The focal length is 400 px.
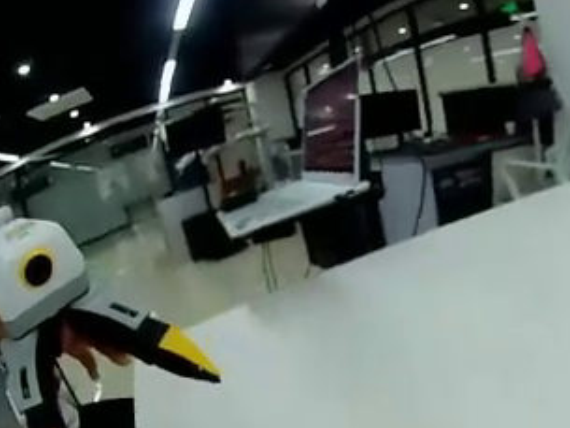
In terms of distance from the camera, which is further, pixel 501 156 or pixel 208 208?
pixel 208 208

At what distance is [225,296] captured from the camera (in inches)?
105.00

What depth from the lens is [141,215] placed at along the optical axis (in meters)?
5.155

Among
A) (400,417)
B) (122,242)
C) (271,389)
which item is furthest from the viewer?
(122,242)

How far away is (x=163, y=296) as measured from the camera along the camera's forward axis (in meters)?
3.032

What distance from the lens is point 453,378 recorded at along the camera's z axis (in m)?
0.306

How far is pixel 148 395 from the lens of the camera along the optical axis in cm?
41.9

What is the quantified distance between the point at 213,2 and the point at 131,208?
2.837 meters

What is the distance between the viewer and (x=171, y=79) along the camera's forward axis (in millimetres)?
5129

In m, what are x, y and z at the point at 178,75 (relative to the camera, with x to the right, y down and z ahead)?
(-1.544, -1.901, 5.109)

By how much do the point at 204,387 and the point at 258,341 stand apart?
100mm

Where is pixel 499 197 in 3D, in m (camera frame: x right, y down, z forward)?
(1.259, -0.131, 2.101)

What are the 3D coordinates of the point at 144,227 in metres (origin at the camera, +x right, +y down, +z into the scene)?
(-1.813, 0.110, 4.862)

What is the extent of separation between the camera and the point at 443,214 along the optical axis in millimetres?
2132

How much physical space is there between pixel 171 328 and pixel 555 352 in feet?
1.098

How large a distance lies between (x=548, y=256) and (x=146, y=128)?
555.2cm

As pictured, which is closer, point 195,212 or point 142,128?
point 195,212

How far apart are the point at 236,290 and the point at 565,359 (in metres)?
2.530

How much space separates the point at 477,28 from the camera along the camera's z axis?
315.6 centimetres

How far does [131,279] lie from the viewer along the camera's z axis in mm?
3765

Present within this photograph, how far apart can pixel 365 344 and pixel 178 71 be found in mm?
5295

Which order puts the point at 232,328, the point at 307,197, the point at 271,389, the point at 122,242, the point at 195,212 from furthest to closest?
the point at 122,242 > the point at 195,212 > the point at 307,197 > the point at 232,328 > the point at 271,389
